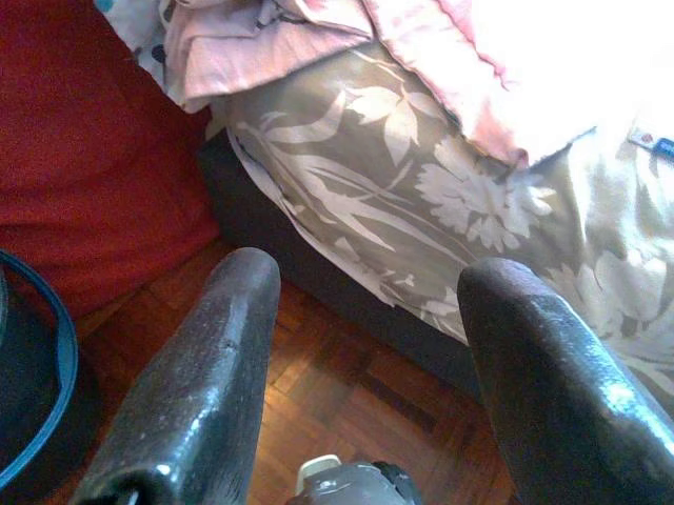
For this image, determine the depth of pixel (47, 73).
Approximately 424 millimeters.

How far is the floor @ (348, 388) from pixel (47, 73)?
Around 531 millimeters.

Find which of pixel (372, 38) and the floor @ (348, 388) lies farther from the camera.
The floor @ (348, 388) sits farther back.

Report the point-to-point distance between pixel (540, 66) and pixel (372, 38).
approx 132 millimeters

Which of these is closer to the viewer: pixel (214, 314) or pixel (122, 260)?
pixel (214, 314)

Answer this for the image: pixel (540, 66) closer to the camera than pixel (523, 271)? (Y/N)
N

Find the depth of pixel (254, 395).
Roughly 71 millimeters.

